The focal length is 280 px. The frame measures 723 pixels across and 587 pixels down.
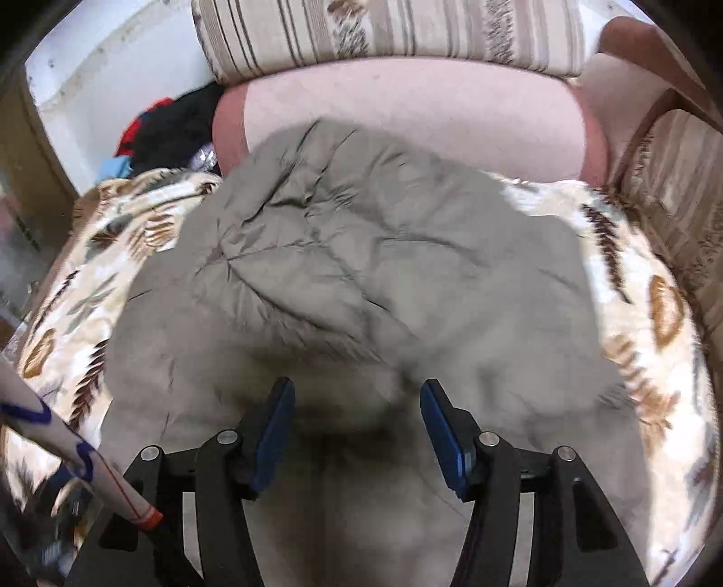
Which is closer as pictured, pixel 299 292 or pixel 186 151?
pixel 299 292

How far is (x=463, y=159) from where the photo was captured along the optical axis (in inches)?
15.58

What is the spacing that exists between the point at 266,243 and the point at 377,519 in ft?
0.607

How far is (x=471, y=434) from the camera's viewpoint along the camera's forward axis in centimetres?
7.4

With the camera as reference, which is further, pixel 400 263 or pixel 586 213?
pixel 586 213

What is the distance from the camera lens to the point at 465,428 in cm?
7.7

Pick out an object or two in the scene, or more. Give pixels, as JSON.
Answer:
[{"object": "striped armrest", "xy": [678, 180]}]

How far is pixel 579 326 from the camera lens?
5.48 inches

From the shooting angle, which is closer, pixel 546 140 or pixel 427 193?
pixel 427 193

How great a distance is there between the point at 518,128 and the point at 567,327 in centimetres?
39.9

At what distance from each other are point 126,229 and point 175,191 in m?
0.130

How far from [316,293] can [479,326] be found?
84mm

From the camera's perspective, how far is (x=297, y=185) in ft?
0.608

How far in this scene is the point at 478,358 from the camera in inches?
4.93

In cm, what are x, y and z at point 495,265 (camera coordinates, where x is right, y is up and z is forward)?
(8.0, 2.7, 14.6)

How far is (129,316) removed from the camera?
0.159 metres

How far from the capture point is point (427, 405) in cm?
9.8

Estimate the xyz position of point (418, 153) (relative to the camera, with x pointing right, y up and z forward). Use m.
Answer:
(0.059, 0.152, 0.232)
